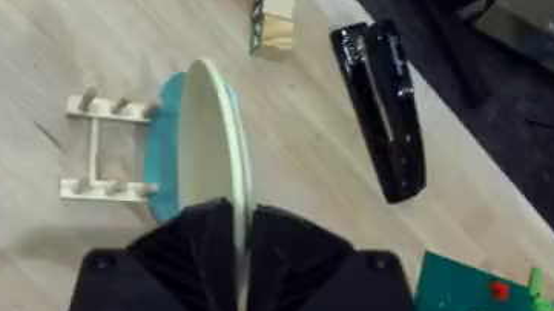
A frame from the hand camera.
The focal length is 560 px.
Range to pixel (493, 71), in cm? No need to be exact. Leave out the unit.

185

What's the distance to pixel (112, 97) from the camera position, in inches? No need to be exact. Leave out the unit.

19

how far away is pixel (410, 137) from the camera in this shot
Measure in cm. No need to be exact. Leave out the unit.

54

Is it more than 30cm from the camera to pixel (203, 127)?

no

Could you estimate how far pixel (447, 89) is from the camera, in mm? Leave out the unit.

1761

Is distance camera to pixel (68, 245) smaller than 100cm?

yes

